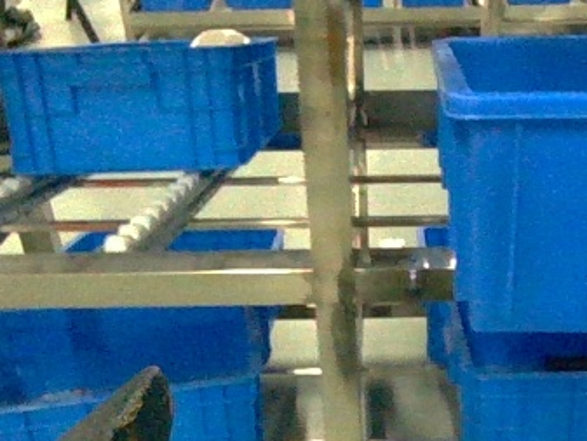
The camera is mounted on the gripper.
Input: How far away from the viewer does the surface at (267, 93) sit, in mm? A rough figure will do. Answer in JSON.
Output: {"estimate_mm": 1129}
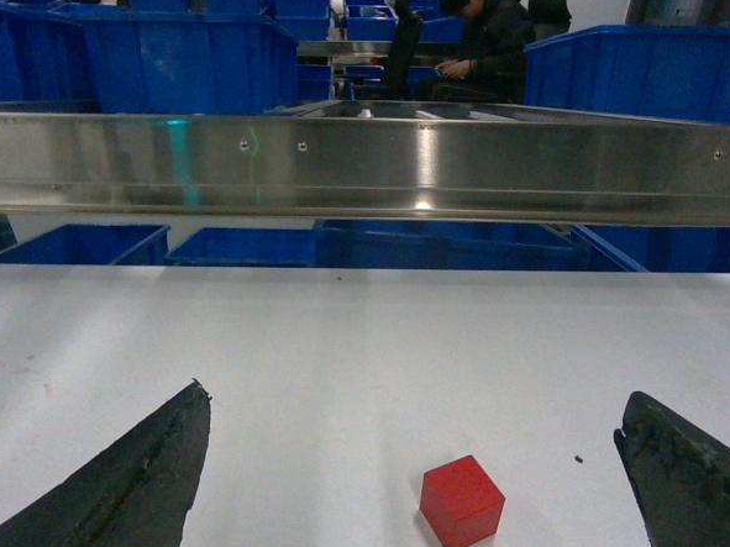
Input: How far away from the viewer does the surface at (441, 430) sit, in mm? A rough figure will do. Answer in JSON.
Output: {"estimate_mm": 366}
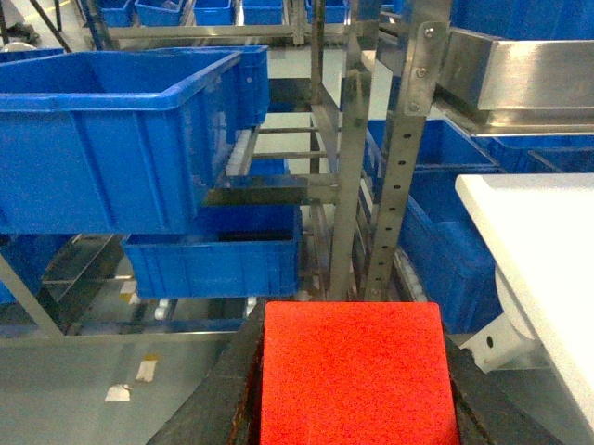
Input: How far away from the viewer does the surface at (342, 166) sit, in mm? A rough figure will do. Answer in JSON.
Output: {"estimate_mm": 598}
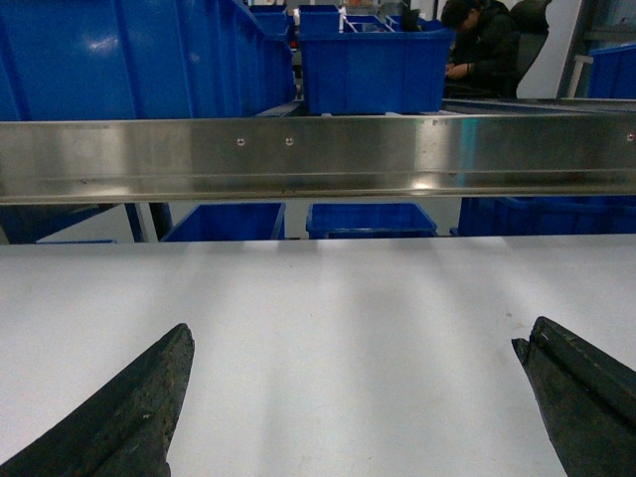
Input: How far away from the viewer does the surface at (119, 125) sit, in mm? A rough figure will do. Answer in JSON.
Output: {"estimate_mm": 446}
